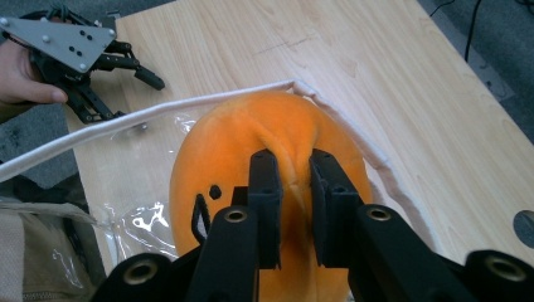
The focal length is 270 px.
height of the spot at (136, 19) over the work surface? 0 cm
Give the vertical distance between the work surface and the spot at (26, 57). 10 cm
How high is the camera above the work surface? 36 cm
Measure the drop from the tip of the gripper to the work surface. 25 cm
